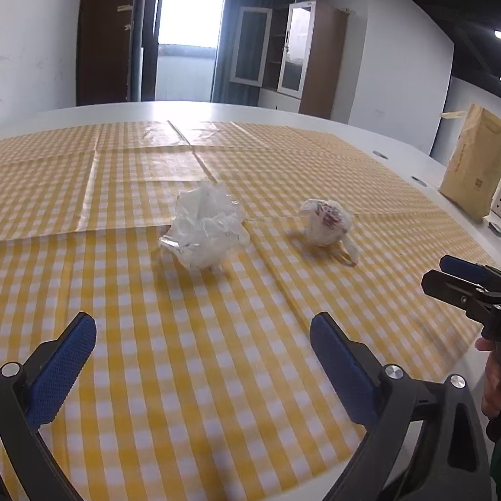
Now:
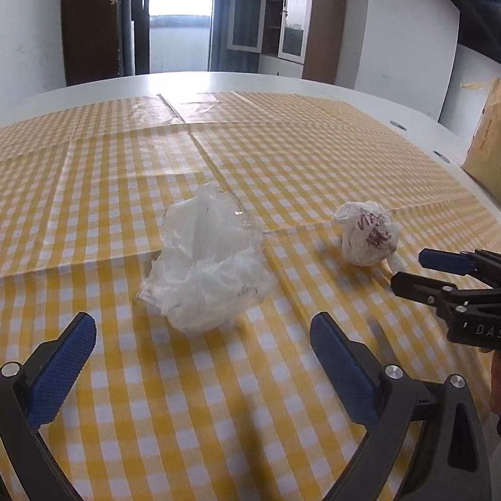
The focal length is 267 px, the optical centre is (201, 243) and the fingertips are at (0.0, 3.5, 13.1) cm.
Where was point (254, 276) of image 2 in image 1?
[236, 227]
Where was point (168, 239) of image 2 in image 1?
[180, 213]
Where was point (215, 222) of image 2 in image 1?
[212, 203]
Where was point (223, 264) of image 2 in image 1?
[217, 216]
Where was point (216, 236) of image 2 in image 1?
[213, 210]
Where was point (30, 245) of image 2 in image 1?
[68, 219]
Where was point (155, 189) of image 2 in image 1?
[167, 189]
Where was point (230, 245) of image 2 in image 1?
[222, 211]
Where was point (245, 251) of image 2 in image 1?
[231, 215]
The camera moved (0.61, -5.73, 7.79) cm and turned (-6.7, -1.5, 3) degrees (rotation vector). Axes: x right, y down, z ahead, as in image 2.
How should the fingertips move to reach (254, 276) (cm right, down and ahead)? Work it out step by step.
Same point in image 1: (236, 227)
Lens distortion: small
Corrected for the turn = (236, 227) rotated by (6.7, 1.5, -3) degrees = (242, 193)
Disparity in y = 193 - 276 = -83 px
Pixels from centre = 193 - 243 = -50 px
Depth = (focal length * move down - pixels from centre * move ahead) / disparity = (267 * (-5.73) - (-50) * 7.79) / (-83) = (-1529.91 - (-389.5)) / (-83) = -1140.41 / (-83) = 13.7 cm
Right of the camera = (x - centre x) * depth / focal length = (254 - 201) * 13.7 / 267 = 2.7 cm
Down from the camera = (y - centre y) * depth / focal length = (276 - 243) * 13.7 / 267 = 1.7 cm
From the fingertips = (right, down, depth) - fingertips = (2.7, 1.7, 13.7) - (0.0, 3.5, 13.1) = (2.7, -1.8, 0.6) cm
If I closed now, would that point be between the fingertips? maybe
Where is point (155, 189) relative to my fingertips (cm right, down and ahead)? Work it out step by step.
Same point in image 1: (167, 189)
Lens distortion: small
Corrected for the turn = (167, 189) rotated by (6.7, 1.5, -3) degrees = (169, 158)
Disparity in y = 158 - 189 = -31 px
Pixels from centre = 158 - 243 = -85 px
Depth = (focal length * move down - pixels from centre * move ahead) / disparity = (267 * (-5.73) - (-85) * 7.79) / (-31) = (-1529.91 - (-662.15)) / (-31) = -867.76 / (-31) = 28.0 cm
Right of the camera ≈ -5.0 cm
Down from the camera ≈ -5.9 cm
From the fingertips = (right, down, depth) - fingertips = (-5.0, -5.9, 28.0) - (0.0, 3.5, 13.1) = (-5.0, -9.4, 14.9) cm
If I closed now, would that point be between the fingertips? no
